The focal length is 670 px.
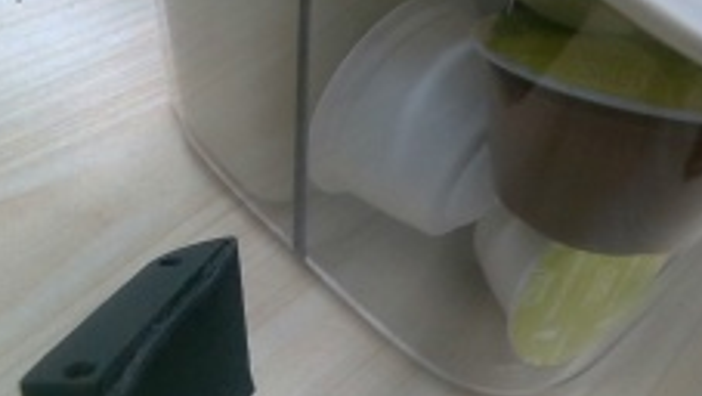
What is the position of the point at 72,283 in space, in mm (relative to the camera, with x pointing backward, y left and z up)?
(-170, 66, -21)

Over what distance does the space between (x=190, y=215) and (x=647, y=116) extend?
129mm

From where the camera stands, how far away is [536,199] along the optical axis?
11.0 cm

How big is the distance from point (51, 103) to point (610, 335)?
0.170 meters

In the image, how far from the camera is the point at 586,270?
0.452 feet

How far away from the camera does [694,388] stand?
16.8cm

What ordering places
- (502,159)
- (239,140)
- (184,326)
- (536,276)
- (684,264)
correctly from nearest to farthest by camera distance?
(184,326) → (502,159) → (536,276) → (239,140) → (684,264)

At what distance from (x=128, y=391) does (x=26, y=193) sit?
0.134 metres

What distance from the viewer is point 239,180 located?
0.182 meters

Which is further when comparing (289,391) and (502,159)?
(289,391)

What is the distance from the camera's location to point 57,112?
0.204 metres

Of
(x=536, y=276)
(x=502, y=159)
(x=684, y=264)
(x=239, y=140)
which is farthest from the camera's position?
(x=684, y=264)

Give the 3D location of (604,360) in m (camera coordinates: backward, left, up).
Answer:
(-0.170, -0.068, -0.043)

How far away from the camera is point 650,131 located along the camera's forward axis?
91 mm

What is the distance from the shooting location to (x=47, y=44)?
8.68 inches

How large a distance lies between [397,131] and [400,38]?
0.69 inches

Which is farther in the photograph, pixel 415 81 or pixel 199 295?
pixel 415 81

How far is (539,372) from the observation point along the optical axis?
6.35 inches

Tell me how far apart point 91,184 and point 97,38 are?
0.059 meters

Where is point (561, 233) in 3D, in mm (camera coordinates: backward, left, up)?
(-109, -35, -6)

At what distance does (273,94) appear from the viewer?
14.1 centimetres

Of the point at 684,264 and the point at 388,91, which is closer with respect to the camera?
the point at 388,91

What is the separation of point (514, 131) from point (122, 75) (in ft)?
0.477
